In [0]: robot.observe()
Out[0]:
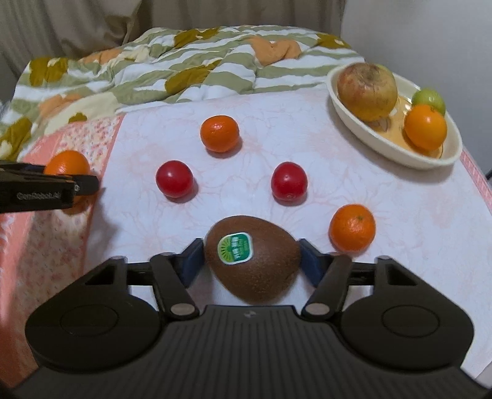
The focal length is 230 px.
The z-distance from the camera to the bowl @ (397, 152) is 0.18 m.
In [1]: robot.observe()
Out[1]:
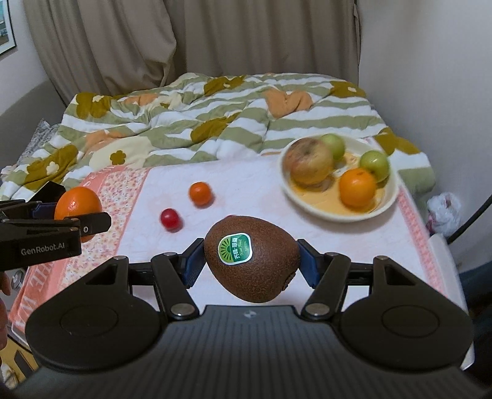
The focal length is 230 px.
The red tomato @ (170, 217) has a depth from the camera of 0.32 m.
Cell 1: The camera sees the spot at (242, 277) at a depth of 0.11 m.
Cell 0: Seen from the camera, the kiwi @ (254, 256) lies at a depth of 0.11 m.
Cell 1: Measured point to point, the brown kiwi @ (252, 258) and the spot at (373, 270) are 0.06 m apart.
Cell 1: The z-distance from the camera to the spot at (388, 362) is 0.03 m.
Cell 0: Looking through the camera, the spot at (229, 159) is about 0.22 m away.
